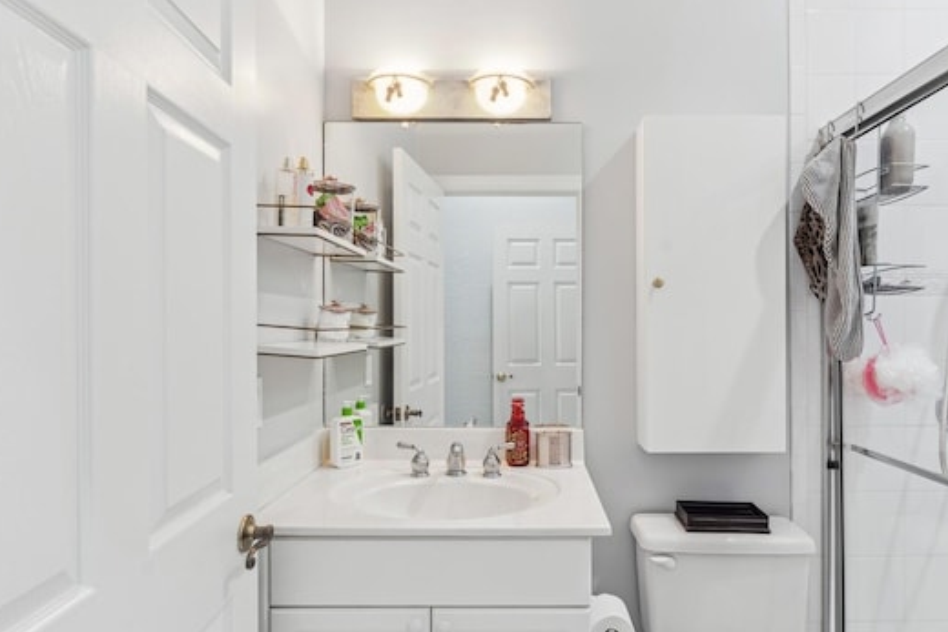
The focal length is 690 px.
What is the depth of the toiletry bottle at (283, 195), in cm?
157.2
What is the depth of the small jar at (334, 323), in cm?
164.8
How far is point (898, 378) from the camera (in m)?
1.70
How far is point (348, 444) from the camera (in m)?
1.85
